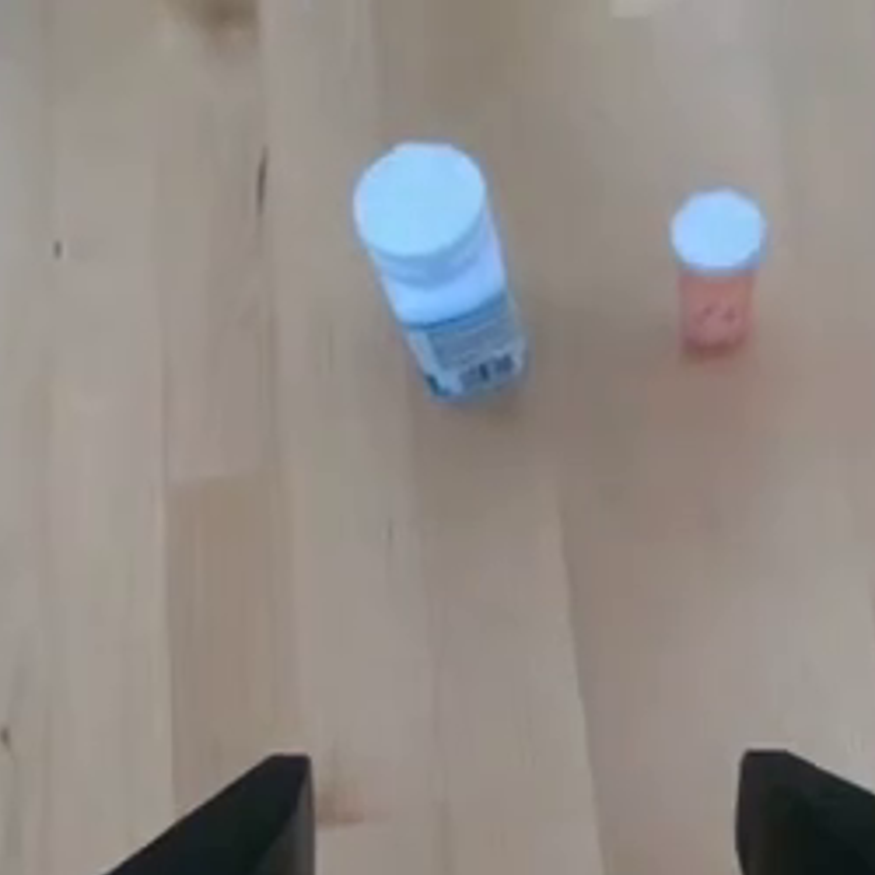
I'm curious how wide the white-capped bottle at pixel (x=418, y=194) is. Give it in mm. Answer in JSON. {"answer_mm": 36}
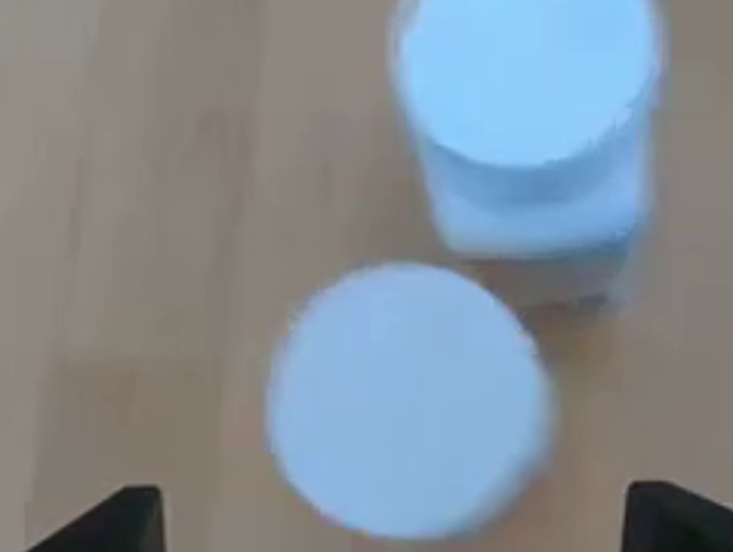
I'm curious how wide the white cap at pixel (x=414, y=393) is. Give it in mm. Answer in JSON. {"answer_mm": 45}
